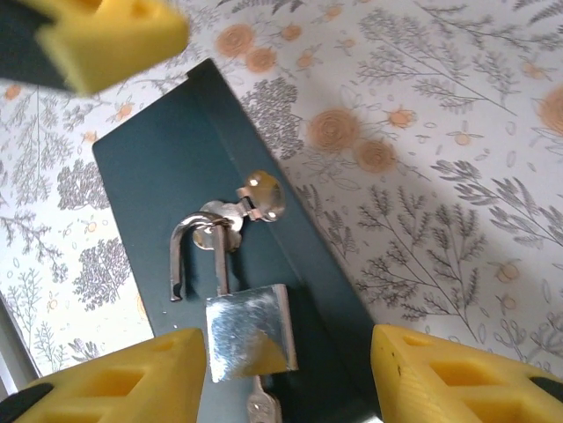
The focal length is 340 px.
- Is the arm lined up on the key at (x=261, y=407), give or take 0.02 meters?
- no
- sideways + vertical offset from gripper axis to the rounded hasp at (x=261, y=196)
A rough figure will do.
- Go 1 centimeter left and 2 centimeters up.
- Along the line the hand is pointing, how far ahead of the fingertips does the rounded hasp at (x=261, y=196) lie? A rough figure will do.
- It's 5 centimeters.
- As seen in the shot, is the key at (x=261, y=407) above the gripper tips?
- No.
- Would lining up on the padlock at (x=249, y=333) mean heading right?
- no
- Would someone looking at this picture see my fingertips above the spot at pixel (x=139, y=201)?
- No.
